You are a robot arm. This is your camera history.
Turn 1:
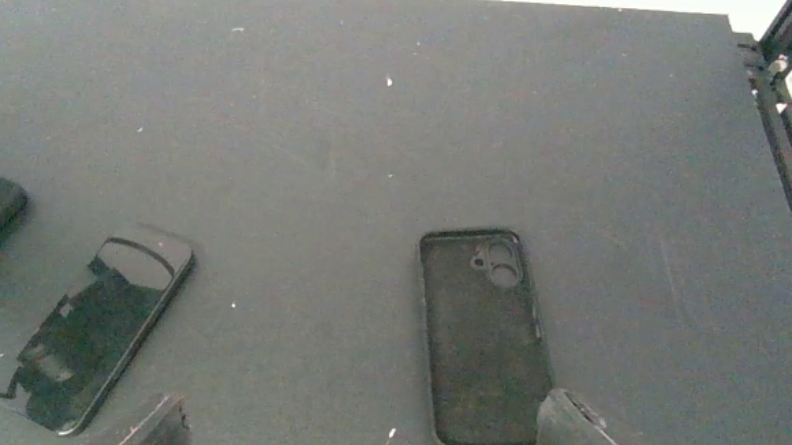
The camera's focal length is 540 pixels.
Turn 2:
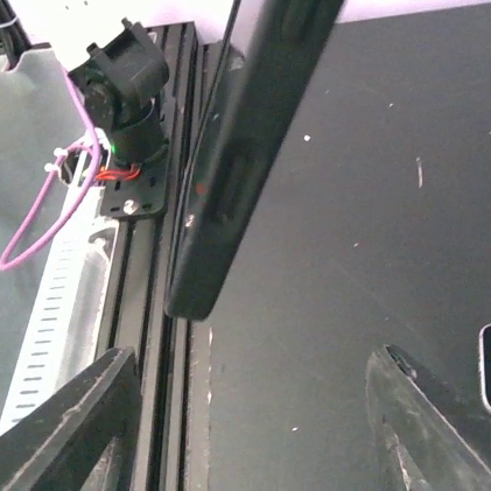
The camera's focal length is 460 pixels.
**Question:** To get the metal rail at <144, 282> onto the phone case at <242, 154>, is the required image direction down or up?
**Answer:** up

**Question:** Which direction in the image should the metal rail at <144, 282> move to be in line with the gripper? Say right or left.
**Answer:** right

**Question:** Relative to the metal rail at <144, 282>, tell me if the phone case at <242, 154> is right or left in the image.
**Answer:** right

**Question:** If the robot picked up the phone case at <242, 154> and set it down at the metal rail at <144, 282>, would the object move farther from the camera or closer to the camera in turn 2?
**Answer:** farther

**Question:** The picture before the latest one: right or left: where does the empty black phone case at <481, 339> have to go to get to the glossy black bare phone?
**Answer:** left

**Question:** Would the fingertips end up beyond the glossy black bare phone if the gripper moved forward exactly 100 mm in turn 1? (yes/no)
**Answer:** no

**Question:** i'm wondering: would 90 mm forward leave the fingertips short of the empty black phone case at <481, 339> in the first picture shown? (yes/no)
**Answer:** yes

